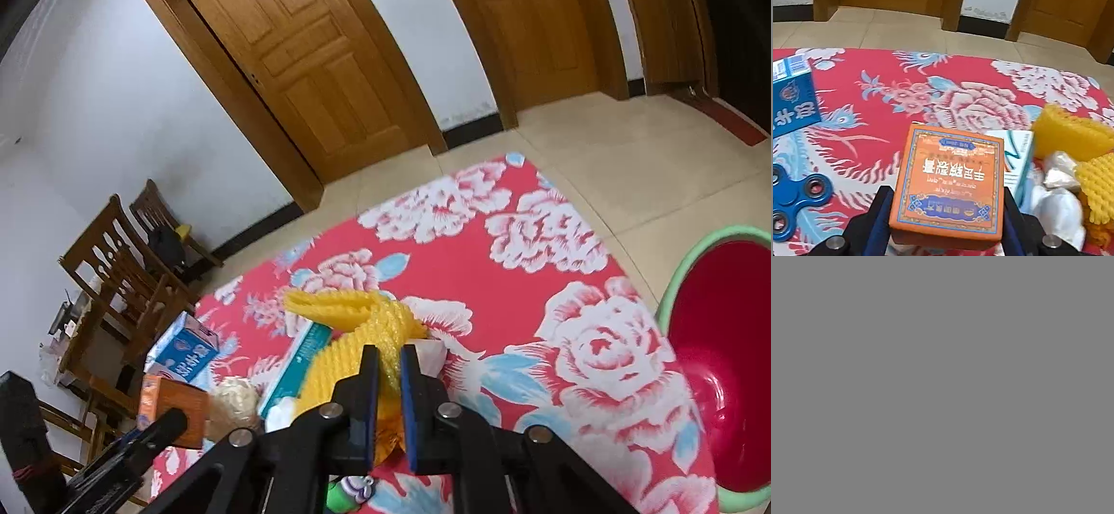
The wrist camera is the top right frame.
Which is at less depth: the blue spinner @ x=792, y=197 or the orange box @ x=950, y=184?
The orange box is in front.

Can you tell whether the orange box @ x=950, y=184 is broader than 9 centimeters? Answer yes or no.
No.

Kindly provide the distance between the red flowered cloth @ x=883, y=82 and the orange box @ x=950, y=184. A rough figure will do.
Approximately 24 centimeters.

